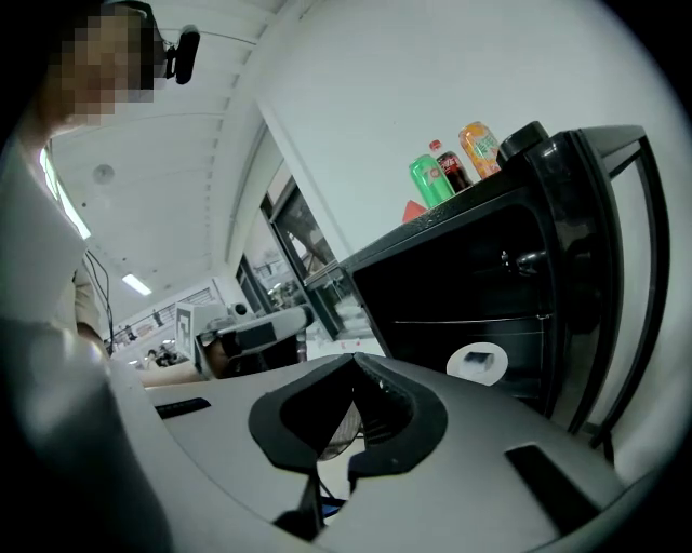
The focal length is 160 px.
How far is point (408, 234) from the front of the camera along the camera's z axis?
204 millimetres

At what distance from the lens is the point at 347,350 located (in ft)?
4.536

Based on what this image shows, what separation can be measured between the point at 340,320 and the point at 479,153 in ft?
5.723

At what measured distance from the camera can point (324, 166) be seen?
2.287 ft

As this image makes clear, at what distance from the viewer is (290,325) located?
14.9 cm

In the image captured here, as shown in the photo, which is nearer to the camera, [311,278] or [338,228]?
[338,228]

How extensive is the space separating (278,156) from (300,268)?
1081mm

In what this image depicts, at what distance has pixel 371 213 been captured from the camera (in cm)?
66.0

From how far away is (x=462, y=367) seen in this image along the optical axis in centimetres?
34.3

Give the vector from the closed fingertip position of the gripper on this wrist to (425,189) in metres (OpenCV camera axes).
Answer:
(0.149, -0.227, 0.184)

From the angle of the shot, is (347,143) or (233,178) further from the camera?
(233,178)

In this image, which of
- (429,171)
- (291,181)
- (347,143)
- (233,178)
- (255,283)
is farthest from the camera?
(255,283)

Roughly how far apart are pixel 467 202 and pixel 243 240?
2.794m

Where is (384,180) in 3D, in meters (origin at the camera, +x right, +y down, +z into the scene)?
(0.114, -0.364, 0.569)

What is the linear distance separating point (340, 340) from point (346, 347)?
0.182 m

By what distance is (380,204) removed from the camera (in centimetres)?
62.2

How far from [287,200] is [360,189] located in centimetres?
102.1

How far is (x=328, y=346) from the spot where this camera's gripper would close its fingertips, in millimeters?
1661

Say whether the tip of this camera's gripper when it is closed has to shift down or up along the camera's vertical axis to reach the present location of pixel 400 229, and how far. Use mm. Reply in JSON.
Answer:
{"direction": "up", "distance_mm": 115}

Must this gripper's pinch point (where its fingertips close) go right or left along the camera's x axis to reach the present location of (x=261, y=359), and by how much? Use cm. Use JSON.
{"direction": "left", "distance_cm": 10.3}

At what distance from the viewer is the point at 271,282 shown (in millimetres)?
2312

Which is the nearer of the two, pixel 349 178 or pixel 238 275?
pixel 349 178

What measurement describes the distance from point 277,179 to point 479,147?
1.602 meters

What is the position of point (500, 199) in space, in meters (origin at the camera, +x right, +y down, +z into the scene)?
(0.133, -0.070, 0.111)

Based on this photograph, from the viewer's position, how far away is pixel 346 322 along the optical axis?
1.722 meters

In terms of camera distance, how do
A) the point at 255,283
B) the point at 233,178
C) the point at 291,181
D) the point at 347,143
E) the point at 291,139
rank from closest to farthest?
the point at 347,143 < the point at 291,139 < the point at 291,181 < the point at 233,178 < the point at 255,283

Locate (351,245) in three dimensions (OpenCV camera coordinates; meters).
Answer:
(-0.012, -0.149, 0.792)
